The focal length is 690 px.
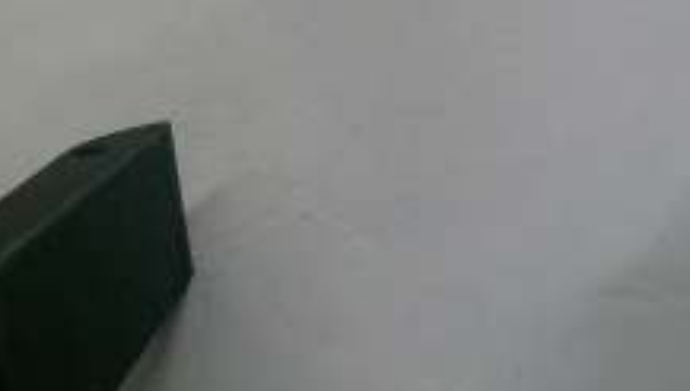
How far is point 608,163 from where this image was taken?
10.1cm

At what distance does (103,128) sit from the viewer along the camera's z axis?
4.45 inches

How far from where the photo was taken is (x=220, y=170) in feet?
0.355

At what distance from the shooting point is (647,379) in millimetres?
88

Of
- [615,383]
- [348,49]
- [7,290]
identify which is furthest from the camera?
[348,49]

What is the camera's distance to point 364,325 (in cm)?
9.6

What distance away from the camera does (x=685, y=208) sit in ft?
0.318

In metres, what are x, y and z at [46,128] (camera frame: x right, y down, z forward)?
(-0.045, -0.010, 0.114)

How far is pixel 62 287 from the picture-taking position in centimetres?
7.2

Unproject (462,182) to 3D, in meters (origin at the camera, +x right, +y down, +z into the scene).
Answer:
(0.018, -0.002, 0.103)

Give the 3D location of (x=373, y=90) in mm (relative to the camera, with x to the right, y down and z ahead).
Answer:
(5, -17, 111)

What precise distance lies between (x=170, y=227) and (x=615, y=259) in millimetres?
60

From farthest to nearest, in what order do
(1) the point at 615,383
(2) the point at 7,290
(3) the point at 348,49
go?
(3) the point at 348,49 → (1) the point at 615,383 → (2) the point at 7,290

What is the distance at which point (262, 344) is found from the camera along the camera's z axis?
97mm

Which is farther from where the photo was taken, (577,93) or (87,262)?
(577,93)

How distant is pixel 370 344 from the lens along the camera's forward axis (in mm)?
95

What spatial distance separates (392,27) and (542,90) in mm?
27

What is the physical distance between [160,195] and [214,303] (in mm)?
20

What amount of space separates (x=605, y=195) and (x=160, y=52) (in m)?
0.075

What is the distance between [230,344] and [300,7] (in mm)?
57

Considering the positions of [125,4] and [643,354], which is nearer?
[643,354]

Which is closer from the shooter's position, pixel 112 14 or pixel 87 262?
pixel 87 262

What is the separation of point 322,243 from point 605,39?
0.058m
